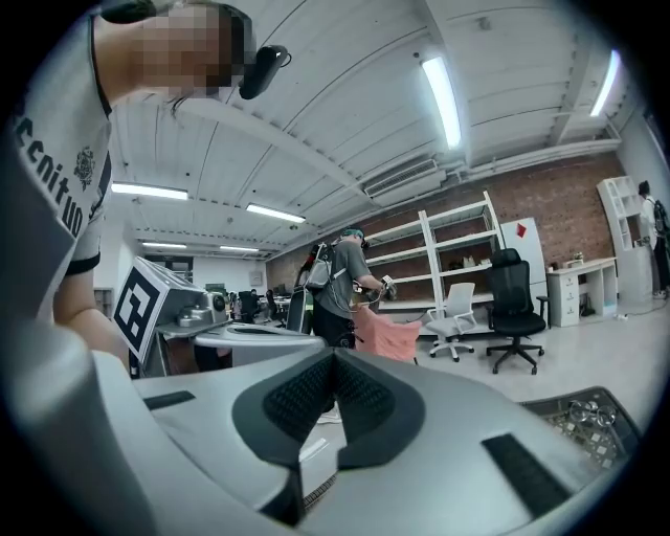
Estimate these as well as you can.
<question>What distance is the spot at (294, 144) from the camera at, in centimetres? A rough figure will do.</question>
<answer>Approximately 147 cm.</answer>
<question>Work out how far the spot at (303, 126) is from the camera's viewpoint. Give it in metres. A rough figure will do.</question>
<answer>Approximately 1.33 m.</answer>
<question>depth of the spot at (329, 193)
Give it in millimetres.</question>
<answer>Approximately 2664 mm.</answer>
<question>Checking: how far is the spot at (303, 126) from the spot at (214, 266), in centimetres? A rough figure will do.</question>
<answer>Approximately 440 cm.</answer>
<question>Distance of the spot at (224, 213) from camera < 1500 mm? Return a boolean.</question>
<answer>False</answer>
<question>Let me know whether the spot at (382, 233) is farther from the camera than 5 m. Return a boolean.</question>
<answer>False</answer>
